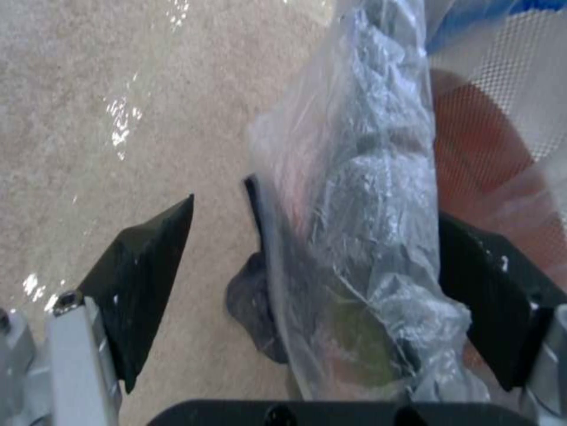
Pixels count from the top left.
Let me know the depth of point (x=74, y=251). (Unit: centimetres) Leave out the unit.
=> 29
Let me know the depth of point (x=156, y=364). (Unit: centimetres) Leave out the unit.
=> 29
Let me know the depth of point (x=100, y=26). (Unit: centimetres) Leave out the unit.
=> 33
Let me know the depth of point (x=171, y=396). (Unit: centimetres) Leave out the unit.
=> 29
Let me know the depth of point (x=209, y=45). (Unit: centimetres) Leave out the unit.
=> 36
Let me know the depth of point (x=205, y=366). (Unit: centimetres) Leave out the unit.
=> 30
